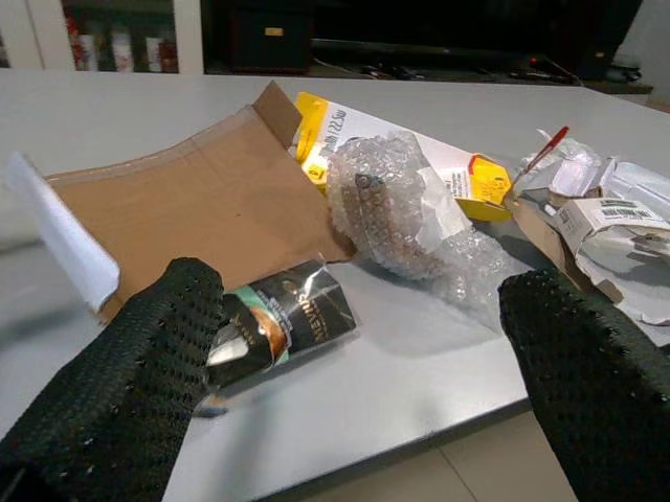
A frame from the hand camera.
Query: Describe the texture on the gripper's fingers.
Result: The black fingers are covered in small raised bumps or dimples.
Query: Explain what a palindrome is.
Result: A palindrome is a word or phrase that reads the same forwards and backwards, such as "level".
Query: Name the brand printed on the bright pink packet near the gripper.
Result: The packet is black, not pink; it reads Mevius.
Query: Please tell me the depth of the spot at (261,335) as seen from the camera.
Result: 18.5 centimeters.
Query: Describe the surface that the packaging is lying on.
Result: A smooth, light grey or white tabletop.
